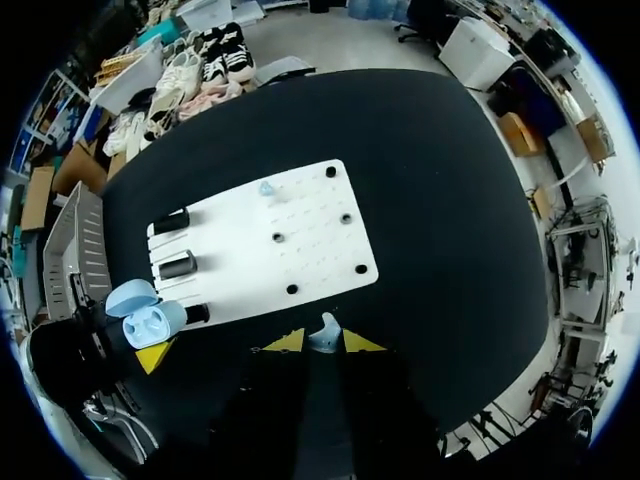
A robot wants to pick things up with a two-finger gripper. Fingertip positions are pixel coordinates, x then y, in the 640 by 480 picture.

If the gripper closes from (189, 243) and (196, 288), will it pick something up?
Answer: Yes

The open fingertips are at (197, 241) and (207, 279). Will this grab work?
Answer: Yes

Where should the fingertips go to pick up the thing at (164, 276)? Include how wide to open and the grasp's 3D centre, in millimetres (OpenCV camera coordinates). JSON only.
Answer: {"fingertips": [[181, 251], [188, 284]], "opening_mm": 43, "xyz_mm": [-178, 21, 227]}

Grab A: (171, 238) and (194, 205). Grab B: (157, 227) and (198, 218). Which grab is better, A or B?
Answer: B

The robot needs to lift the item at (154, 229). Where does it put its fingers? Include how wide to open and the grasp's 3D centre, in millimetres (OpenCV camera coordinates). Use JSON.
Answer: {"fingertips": [[175, 210], [178, 239]], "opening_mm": 42, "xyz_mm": [-197, -36, 230]}

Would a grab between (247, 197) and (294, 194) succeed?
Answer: Yes

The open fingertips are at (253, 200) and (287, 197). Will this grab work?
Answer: Yes

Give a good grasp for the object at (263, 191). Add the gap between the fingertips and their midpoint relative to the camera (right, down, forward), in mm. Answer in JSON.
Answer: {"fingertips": [[257, 203], [281, 187]], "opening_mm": 34, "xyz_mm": [-64, -65, 235]}

